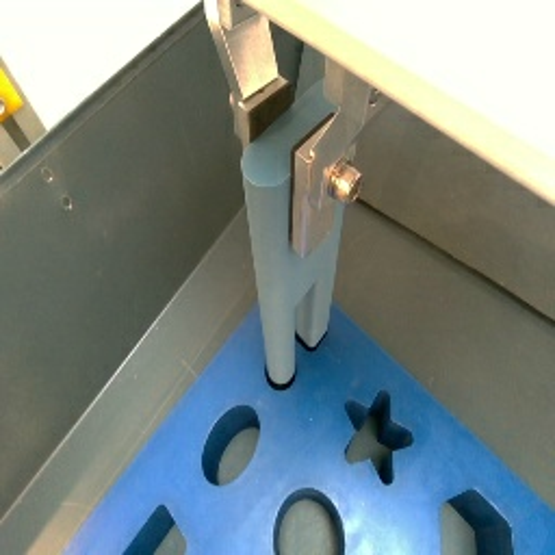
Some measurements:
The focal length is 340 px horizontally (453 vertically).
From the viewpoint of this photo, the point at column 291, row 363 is 217 mm away.
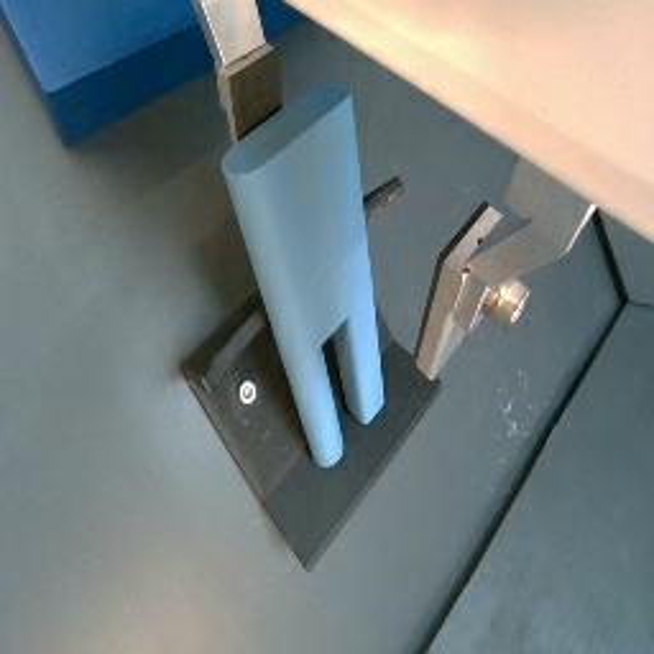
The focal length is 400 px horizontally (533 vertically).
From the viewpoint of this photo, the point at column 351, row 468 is 235 mm away.
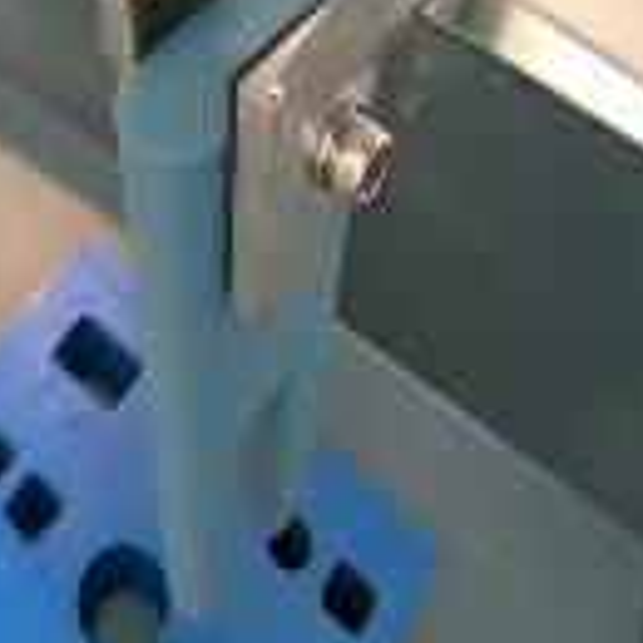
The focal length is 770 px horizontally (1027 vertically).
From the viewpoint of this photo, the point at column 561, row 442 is 466 mm away.
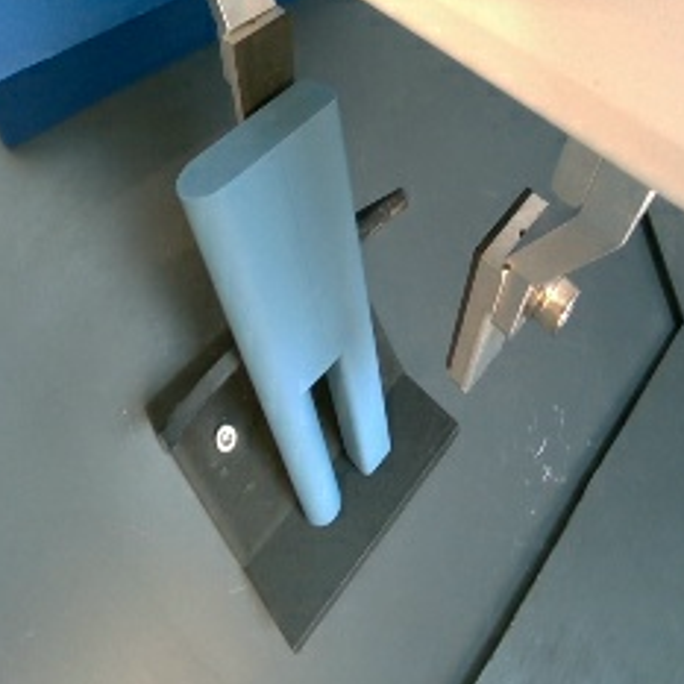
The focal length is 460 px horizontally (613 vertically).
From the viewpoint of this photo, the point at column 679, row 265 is 380 mm away.
